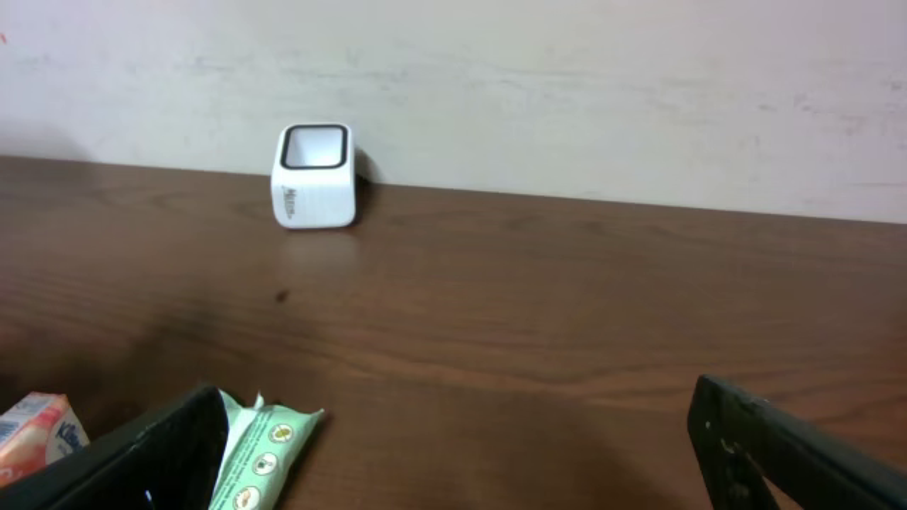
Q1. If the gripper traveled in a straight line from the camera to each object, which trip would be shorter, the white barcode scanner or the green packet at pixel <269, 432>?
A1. the green packet

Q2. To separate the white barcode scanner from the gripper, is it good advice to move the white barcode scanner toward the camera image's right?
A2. no

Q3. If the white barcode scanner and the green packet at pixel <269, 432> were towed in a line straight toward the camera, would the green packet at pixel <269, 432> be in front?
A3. yes

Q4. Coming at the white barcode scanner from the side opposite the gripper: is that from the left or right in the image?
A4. left

